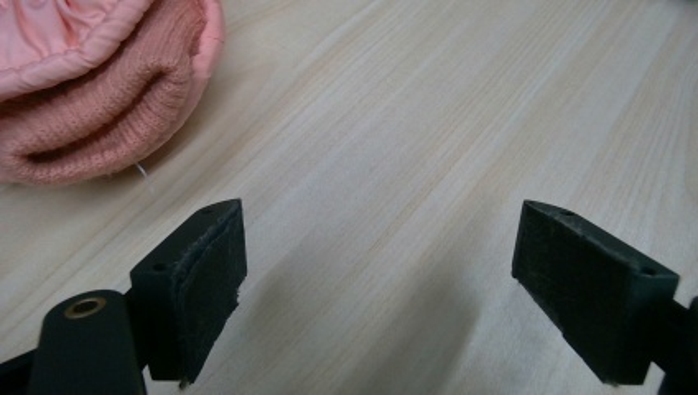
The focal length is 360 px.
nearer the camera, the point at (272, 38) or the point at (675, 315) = point at (675, 315)
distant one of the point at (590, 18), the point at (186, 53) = point at (590, 18)
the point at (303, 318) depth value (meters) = 0.11
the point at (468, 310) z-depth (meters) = 0.12
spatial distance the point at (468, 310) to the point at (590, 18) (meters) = 0.16
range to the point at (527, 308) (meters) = 0.12
